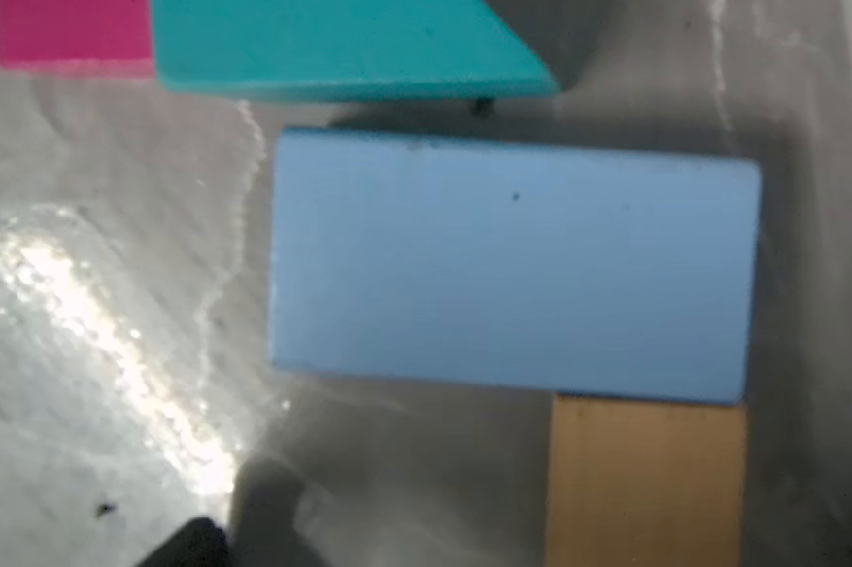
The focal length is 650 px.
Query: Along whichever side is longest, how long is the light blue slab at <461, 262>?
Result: 0.058 metres.
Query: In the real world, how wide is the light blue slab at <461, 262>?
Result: 0.027 metres.
